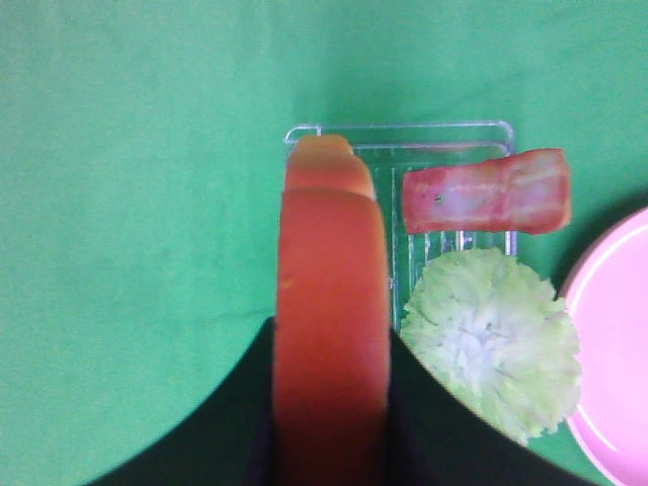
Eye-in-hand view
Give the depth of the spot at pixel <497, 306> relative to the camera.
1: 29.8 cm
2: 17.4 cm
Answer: 1
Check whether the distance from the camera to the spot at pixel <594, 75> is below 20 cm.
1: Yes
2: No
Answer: 2
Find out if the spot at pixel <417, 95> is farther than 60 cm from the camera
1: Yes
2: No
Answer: 2
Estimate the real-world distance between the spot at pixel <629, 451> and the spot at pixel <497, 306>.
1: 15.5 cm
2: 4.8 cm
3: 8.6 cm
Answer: 1
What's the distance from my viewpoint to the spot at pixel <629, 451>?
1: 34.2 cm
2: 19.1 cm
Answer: 1
